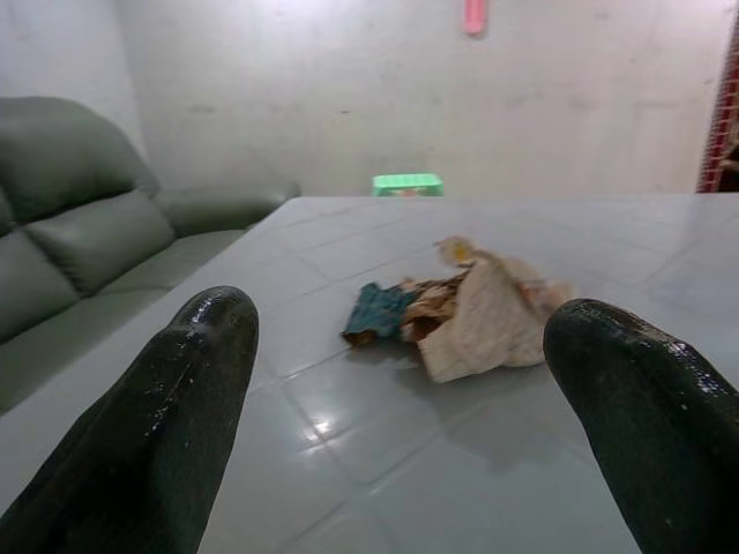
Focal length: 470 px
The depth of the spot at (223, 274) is 0.532 meters.
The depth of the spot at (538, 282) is 0.316 meters.
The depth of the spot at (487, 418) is 0.272 meters.
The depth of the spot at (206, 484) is 0.075 meters.
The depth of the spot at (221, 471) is 0.082 meters.
